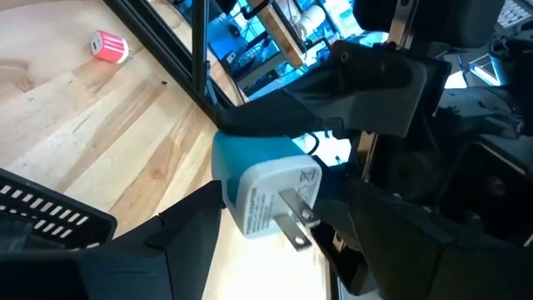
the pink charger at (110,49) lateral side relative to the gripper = Left.
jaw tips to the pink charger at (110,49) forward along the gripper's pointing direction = 11 in.
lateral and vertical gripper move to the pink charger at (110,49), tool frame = Left by 8 in and up by 2 in.
